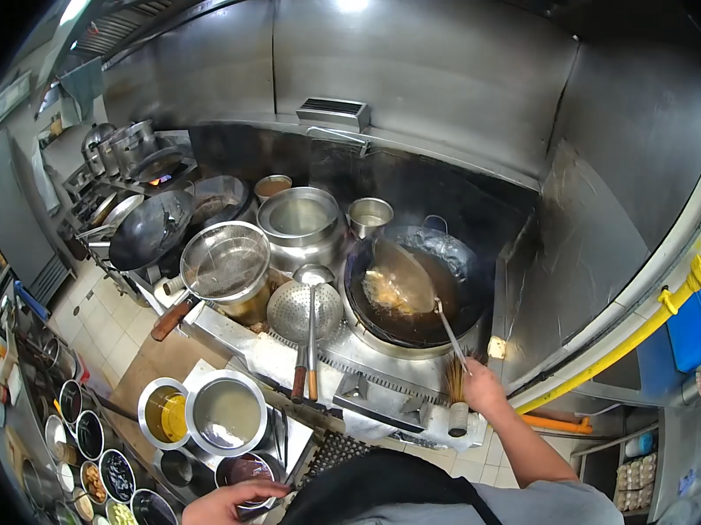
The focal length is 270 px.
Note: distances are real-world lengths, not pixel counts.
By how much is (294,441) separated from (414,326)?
0.58m

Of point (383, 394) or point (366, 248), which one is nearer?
point (383, 394)

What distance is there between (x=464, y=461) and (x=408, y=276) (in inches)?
44.49

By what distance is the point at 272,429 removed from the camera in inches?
30.45

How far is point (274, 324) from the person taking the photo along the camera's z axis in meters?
0.80

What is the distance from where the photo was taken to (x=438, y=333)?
0.72 metres

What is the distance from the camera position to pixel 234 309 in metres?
0.74

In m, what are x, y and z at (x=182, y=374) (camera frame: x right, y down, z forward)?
(-1.011, 0.643, 1.266)

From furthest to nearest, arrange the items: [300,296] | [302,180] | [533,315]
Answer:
[302,180]
[300,296]
[533,315]

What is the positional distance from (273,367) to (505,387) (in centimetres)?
66.5

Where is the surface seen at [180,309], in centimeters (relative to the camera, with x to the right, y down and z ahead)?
(-43.3, 11.3, 57.8)

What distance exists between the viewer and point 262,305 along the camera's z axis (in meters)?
0.79

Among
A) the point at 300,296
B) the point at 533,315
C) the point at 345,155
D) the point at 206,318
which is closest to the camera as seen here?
the point at 533,315

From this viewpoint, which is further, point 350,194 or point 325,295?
point 350,194

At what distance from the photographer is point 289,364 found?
2.266ft

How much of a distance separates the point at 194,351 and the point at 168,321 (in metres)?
1.09

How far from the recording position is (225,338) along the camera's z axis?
0.73 m

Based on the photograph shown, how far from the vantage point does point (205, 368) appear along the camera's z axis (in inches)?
36.55

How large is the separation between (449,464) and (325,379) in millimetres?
996

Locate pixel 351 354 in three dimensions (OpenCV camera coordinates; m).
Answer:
(0.001, 0.283, 0.793)

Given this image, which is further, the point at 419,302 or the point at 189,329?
the point at 189,329

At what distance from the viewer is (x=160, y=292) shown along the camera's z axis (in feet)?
2.61

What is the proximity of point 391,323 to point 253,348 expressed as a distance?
1.325 feet
